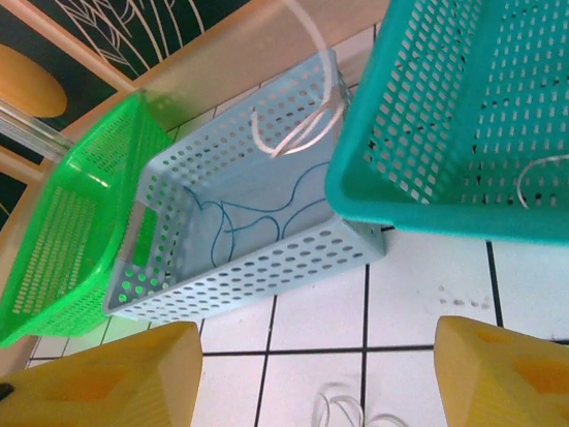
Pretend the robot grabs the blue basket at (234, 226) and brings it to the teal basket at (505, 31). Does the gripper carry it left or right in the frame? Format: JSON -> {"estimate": "right"}
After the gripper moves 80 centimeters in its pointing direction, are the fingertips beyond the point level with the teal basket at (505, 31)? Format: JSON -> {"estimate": true}
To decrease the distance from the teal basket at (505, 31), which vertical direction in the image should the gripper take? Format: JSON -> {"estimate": "up"}
